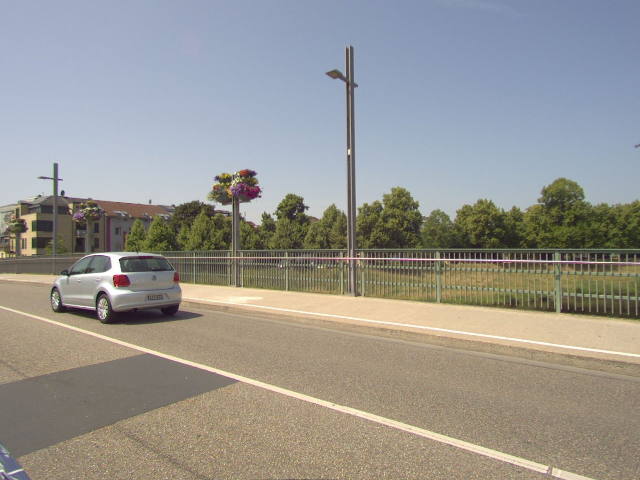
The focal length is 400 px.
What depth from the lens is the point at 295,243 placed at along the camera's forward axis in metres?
67.7

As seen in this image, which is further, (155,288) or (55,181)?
(55,181)

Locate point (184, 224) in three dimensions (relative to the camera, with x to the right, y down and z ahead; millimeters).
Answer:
(-23749, -2723, 68711)

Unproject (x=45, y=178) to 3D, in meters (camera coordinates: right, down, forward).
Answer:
(-17.34, -3.79, 24.34)

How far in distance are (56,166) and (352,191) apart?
22.6 meters

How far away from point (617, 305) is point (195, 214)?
72.7 metres

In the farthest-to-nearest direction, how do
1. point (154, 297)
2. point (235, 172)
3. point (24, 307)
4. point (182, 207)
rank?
point (182, 207)
point (235, 172)
point (24, 307)
point (154, 297)

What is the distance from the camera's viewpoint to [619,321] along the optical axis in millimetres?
7502

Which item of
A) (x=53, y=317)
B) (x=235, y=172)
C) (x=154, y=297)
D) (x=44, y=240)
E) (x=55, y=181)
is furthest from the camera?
(x=44, y=240)

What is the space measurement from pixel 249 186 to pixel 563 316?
9646mm

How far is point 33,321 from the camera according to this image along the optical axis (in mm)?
8123

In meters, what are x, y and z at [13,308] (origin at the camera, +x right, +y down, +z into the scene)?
(-8.39, 1.81, 10.49)

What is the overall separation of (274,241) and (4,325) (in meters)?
59.4

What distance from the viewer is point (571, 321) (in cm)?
753

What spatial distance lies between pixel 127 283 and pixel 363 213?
73413 millimetres

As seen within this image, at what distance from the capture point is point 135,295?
7333 mm

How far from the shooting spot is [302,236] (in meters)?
78.2

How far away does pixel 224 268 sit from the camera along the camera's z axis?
14.8 m

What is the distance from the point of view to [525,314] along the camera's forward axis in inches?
327

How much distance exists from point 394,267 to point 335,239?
6618cm

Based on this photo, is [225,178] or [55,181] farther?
[55,181]

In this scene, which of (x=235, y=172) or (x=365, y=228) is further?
(x=365, y=228)

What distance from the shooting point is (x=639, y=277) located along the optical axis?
758cm
